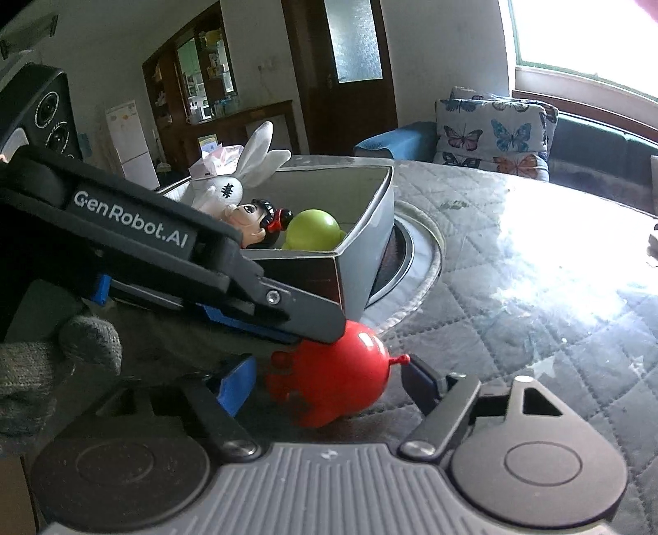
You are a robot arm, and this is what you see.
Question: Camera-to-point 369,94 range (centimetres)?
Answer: about 200.6cm

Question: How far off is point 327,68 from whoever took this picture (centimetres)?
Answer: about 213.2cm

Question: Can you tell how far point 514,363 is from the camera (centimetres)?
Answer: about 16.2cm

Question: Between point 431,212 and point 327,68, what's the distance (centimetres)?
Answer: about 251.6cm

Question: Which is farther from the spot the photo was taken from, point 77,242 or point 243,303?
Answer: point 243,303

